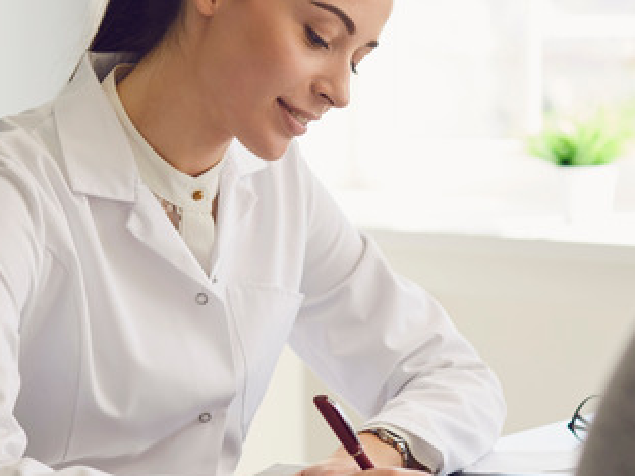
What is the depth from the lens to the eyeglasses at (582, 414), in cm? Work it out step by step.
Edges: (594, 393), (575, 441)
Actual size parallel to the image plane ≈ 5.7 cm
Apparent size = √((594 - 575)² + (441 - 393)²) = 52 px
Focal length ≈ 1600 px
Depth = focal length · actual size / apparent size = 1600 · 5.7 / 52 = 175.4 cm
